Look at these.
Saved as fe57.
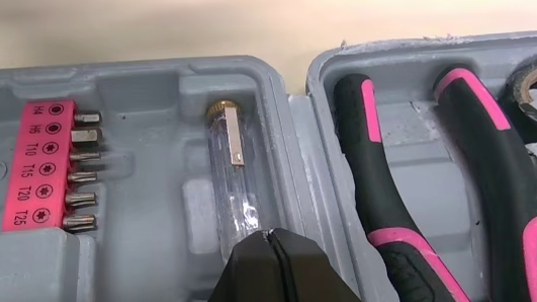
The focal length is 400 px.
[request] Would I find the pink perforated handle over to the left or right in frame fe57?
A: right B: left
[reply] B
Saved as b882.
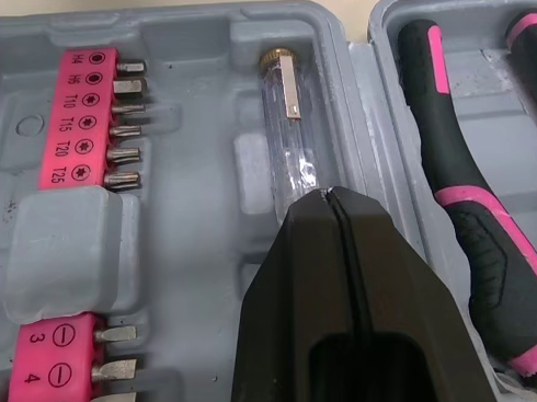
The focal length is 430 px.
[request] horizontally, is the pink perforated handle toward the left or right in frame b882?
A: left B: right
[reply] A
